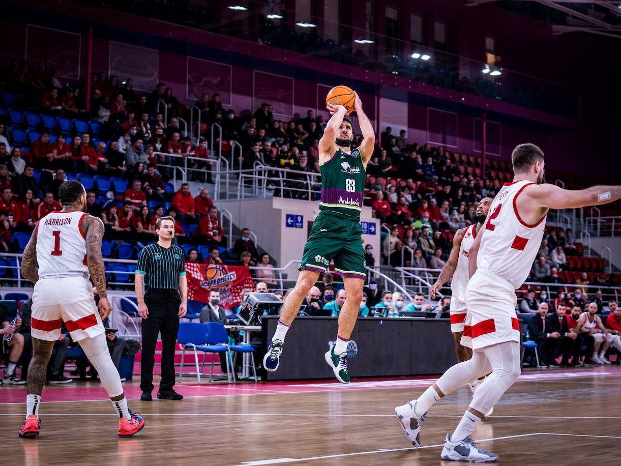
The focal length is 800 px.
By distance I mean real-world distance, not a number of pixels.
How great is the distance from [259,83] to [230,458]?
24.0 metres

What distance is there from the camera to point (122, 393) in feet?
21.9

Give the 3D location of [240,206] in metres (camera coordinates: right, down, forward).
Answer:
(-1.95, -0.74, 22.23)

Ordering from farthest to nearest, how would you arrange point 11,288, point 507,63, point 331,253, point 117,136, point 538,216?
point 507,63, point 117,136, point 11,288, point 331,253, point 538,216

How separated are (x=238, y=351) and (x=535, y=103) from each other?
22.8 meters

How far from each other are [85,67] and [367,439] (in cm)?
1988

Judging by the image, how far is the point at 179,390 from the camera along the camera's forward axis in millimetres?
11851

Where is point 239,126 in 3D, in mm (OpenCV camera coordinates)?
(-2246, -3361, 25194)

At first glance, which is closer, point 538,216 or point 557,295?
point 538,216

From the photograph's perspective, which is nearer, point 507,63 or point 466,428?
point 466,428

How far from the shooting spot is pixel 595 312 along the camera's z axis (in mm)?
20374

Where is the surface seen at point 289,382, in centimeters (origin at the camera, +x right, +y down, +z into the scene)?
(-36, 257, 1374)

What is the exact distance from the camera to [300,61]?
26.5 m

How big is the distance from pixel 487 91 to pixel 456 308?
77.7 feet

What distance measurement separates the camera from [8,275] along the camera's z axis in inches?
629

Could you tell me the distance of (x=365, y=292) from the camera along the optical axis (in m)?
17.1

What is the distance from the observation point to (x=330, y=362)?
24.3ft

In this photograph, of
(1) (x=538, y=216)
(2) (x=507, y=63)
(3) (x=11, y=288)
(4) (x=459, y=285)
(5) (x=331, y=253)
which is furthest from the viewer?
(2) (x=507, y=63)

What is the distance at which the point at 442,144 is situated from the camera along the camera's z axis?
3415 cm

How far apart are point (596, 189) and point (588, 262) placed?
83.6ft

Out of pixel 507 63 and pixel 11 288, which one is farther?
pixel 507 63

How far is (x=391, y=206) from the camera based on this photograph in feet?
80.9

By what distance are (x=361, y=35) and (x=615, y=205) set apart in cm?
1564
